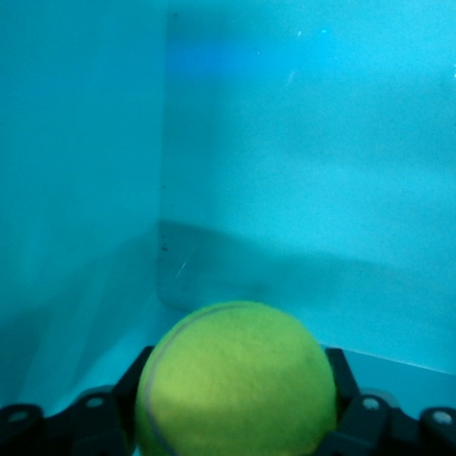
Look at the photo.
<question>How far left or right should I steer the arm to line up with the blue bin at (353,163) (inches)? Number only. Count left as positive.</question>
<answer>-1.9</answer>
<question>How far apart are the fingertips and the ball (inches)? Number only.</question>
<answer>1.8</answer>
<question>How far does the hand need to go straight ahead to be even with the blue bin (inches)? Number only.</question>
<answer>0.2</answer>
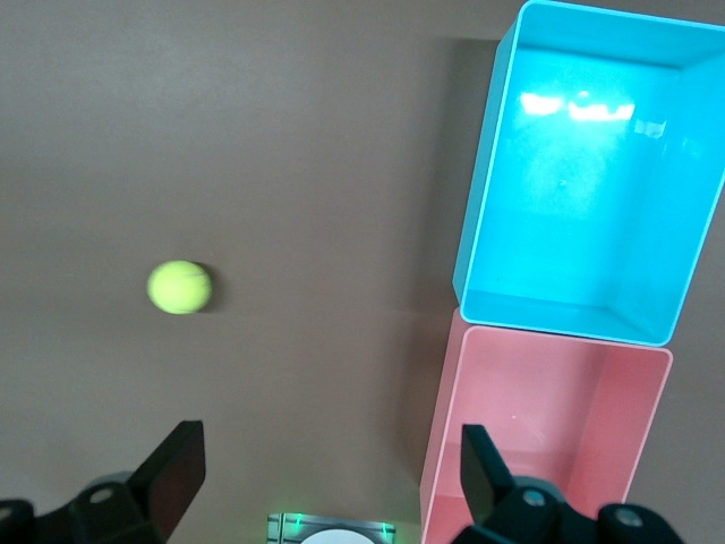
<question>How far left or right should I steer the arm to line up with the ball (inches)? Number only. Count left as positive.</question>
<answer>8.3</answer>
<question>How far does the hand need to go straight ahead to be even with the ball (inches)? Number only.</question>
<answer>14.6</answer>
